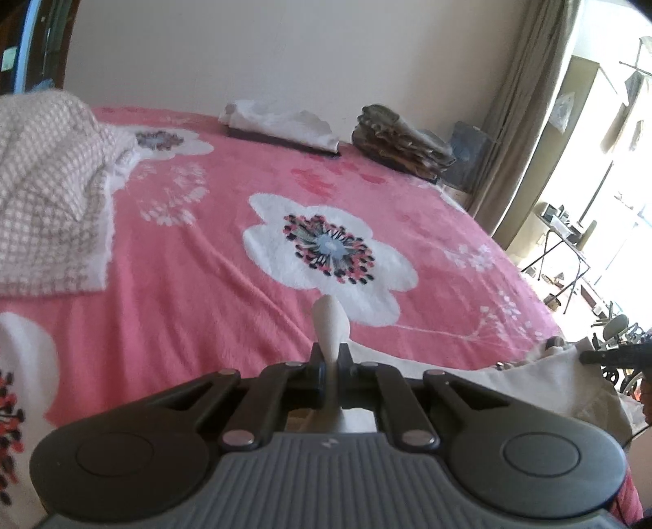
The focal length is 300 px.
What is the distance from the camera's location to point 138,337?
20.2cm

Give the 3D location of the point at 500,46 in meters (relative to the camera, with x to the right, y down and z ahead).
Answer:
(1.066, -1.439, 1.231)

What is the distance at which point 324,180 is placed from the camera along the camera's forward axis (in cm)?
59.0

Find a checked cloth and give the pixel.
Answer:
(48, 183)

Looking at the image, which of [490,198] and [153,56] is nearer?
[153,56]

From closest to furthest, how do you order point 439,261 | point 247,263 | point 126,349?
point 126,349, point 247,263, point 439,261

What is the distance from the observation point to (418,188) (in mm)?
754

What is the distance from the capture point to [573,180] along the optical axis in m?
1.536

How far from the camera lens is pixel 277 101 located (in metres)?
1.393

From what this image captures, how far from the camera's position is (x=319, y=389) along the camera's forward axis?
0.317ft

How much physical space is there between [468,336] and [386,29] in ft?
5.334

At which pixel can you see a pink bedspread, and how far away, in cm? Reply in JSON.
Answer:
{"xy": [203, 285], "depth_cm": 26.8}

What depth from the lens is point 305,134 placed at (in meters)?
0.696

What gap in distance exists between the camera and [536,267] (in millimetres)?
1958

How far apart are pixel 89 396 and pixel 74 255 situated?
145mm

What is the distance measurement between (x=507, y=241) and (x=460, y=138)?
788mm

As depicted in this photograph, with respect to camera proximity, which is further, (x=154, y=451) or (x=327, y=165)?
(x=327, y=165)

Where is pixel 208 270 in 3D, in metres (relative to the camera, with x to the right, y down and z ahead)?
(-0.119, -0.008, 0.284)

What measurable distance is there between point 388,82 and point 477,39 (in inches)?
26.62
